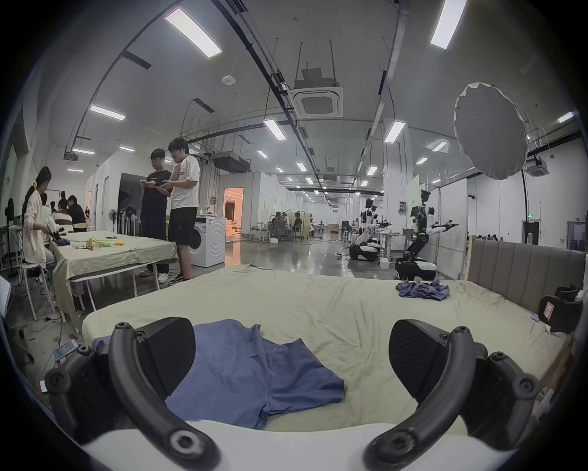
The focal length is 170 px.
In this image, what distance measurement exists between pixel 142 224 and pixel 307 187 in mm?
7790

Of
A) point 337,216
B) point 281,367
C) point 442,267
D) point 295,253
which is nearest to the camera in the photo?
point 281,367

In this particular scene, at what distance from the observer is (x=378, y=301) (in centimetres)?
75.8

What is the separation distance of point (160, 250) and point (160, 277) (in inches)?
26.42

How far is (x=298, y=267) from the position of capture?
3.505 meters

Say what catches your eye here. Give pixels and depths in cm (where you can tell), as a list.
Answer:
- pale green bed sheet [334,305]: 72.6 cm
- blue short-sleeved shirt [251,373]: 30.6 cm
- covered table [110,254]

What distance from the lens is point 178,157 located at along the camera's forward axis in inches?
63.21

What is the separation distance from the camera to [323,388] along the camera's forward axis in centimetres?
27.1

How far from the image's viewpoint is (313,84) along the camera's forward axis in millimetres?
2441

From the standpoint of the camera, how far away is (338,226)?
26.810 ft

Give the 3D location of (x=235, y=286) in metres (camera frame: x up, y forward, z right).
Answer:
(-0.269, 0.883, -0.316)

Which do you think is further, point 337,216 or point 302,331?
point 337,216

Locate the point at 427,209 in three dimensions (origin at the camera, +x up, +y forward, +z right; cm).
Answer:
(41.5, 218.4, 208.8)

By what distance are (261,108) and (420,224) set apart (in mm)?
6464

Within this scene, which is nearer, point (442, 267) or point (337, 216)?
point (442, 267)

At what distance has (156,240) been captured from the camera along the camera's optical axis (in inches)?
58.60

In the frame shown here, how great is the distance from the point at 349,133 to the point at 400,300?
807.1 centimetres

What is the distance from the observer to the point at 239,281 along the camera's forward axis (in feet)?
3.152
